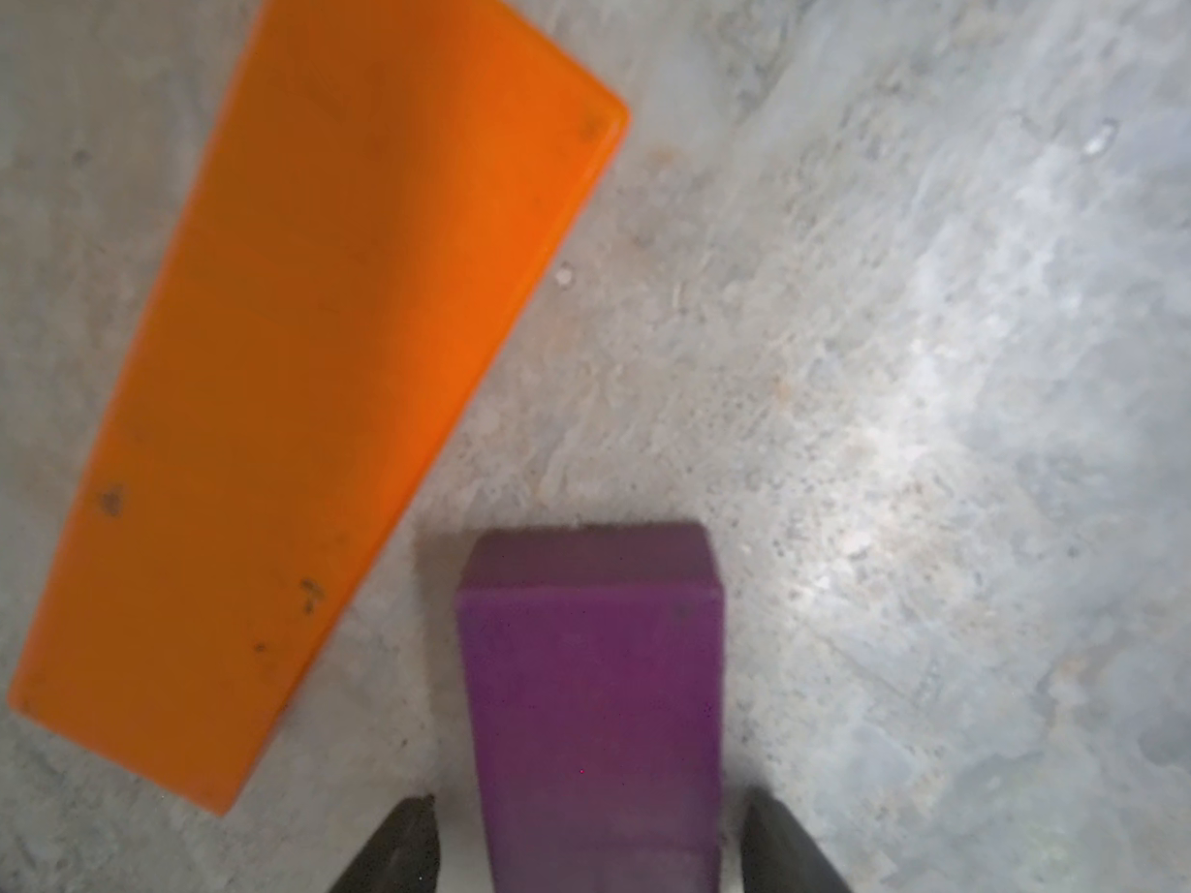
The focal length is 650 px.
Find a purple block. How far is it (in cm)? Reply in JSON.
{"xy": [629, 874], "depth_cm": 8.1}
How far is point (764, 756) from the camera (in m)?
0.09
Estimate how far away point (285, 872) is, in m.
0.10
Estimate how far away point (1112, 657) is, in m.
0.08
